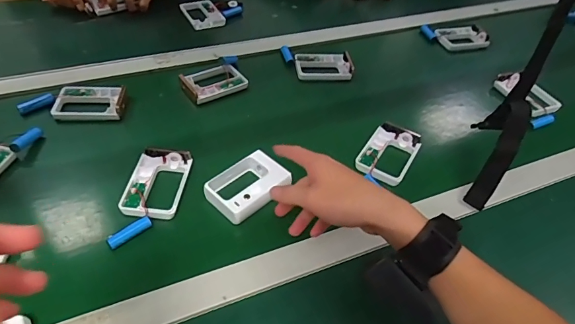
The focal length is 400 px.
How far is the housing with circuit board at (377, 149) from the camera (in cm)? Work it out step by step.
Edges: (405, 128), (376, 179)
Physical size ≈ 8.4 cm
Size in pixels = √((405 − 376)² + (179 − 128)²) = 59 px
Depth = focal length × physical size ÷ size in pixels = 400 × 8.4 ÷ 59 = 56.9 cm
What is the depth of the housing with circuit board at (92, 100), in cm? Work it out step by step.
Edges: (52, 106), (125, 105)
Physical size ≈ 11.1 cm
Size in pixels = √((125 − 52)² + (106 − 105)²) = 73 px
Depth = focal length × physical size ÷ size in pixels = 400 × 11.1 ÷ 73 = 60.8 cm
